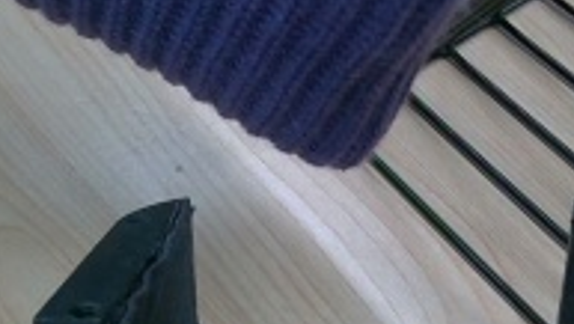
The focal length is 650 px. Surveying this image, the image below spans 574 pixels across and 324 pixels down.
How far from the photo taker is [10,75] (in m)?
0.279

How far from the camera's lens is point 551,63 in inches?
10.76

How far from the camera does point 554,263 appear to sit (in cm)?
22.4

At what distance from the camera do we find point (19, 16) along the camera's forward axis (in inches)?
11.81

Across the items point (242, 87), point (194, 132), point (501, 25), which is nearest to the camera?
point (242, 87)

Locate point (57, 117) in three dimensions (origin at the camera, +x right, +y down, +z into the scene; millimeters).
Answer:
(-92, -18, 267)

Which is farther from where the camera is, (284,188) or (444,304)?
(284,188)

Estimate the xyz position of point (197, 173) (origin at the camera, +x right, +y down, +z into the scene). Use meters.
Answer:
(-0.034, 0.005, 0.250)

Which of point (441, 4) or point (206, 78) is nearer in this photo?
point (441, 4)

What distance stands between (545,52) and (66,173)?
0.206 metres

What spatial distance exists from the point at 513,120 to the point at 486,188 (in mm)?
36

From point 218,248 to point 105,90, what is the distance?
0.293 ft

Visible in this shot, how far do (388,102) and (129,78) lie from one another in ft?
0.589

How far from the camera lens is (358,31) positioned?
11.0 centimetres

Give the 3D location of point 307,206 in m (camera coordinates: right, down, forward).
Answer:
(0.008, 0.017, 0.240)

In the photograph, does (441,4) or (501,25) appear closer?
(441,4)

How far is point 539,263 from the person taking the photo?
0.734 feet

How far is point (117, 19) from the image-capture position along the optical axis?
0.128 meters

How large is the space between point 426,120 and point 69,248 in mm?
144

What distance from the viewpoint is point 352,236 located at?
0.763 ft

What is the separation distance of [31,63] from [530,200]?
21.2 centimetres

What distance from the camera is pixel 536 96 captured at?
26.7 cm

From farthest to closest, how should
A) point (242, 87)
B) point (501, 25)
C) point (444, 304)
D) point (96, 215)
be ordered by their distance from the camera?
point (501, 25)
point (96, 215)
point (444, 304)
point (242, 87)
